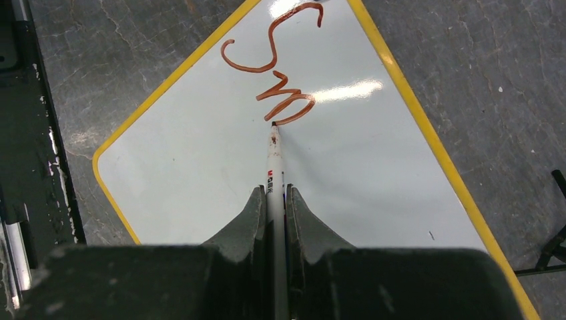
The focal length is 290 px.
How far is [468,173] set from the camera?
38.2cm

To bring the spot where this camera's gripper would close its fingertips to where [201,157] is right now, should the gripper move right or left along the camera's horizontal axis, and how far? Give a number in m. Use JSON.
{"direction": "left", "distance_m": 0.059}

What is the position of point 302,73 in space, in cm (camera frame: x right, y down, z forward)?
(1.3, -5.2, 17.1)

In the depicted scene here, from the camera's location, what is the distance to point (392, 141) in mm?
161

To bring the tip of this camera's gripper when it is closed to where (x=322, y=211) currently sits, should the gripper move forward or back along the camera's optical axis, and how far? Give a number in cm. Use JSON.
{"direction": "forward", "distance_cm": 4.3}

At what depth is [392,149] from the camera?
16.2cm

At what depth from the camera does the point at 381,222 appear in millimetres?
177

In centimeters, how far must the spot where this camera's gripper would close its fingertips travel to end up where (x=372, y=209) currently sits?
6.5

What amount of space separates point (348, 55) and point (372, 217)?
97mm

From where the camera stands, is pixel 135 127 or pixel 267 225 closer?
pixel 267 225

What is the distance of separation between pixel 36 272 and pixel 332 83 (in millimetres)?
346

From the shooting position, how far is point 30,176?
0.297 meters

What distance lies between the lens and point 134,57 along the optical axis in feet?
1.053

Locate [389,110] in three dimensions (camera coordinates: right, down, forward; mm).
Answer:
(59, -28, 157)

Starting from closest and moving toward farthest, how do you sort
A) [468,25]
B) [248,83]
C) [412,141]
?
[412,141] → [248,83] → [468,25]

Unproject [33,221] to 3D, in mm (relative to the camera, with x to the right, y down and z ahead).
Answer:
(-257, 62, 296)

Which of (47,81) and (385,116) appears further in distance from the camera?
(47,81)

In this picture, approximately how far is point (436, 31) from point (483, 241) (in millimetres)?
331

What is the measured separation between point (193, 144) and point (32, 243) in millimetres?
226

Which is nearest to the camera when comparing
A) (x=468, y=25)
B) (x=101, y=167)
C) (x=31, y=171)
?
(x=101, y=167)

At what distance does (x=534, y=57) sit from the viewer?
1.342 ft

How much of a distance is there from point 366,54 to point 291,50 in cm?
4.4

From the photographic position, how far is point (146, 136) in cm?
23.7

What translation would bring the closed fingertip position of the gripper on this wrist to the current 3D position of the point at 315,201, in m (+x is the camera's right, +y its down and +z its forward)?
(0.024, 0.010, 0.043)

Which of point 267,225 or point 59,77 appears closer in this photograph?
point 267,225

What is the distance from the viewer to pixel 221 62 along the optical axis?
19.0 cm

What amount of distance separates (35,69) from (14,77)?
0.021 m
